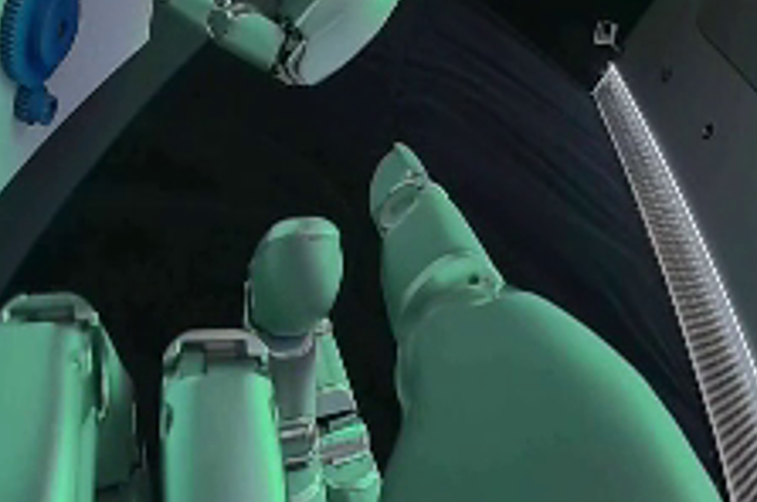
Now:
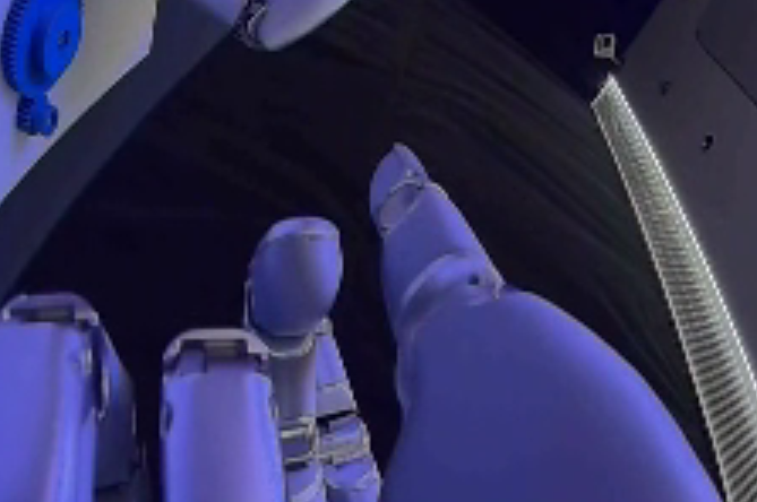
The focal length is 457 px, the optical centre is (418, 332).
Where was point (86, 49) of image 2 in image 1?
[84, 37]
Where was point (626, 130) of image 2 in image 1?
[627, 118]
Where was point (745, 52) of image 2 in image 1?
[746, 40]
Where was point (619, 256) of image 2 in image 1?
[620, 244]
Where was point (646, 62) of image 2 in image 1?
[647, 50]
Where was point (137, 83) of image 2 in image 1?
[136, 72]
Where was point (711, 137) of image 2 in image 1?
[712, 125]
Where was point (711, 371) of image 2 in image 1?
[711, 357]
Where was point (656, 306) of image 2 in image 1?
[657, 295]
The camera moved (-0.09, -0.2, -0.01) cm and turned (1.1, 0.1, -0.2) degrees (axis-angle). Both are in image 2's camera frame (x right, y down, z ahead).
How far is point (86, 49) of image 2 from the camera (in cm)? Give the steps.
Match in image 1: (84, 37)
Lens distortion: too large to triangulate
Depth ≈ 24.6 cm
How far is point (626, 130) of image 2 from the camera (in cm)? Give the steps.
Match in image 1: (627, 118)
Lens distortion: too large to triangulate
Depth ≈ 257.1 cm
